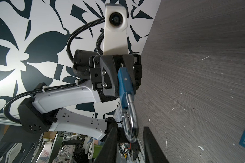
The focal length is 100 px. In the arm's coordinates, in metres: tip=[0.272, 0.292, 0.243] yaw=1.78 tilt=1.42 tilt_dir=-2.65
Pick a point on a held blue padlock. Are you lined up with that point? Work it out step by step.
Held blue padlock: pixel (124, 83)
Where the gripper would land if lowered vertically: (244, 153)
Error right in the picture ≈ 0.014 m (measured parallel to the ground, though from here the point appears left of the landing spot)
Error up in the picture ≈ 0.039 m
Picture right, in the arm's axes = (cos(yaw), sin(yaw)) = (cos(1.78), sin(1.78)) = (-0.208, 0.978)
Picture up, in the arm's axes = (-sin(yaw), cos(yaw)) = (-0.978, -0.208)
Move = error right · picture right + error up · picture up = 0.014 · (-0.208, 0.978) + 0.039 · (-0.978, -0.208) = (-0.041, 0.006) m
New position = tip + move = (0.272, 0.292) + (-0.041, 0.006) = (0.231, 0.298) m
Distance to move = √((-0.041)² + 0.006²) = 0.041 m
Lined up (within 0.02 m)? 0.041 ≥ 0.02, so no
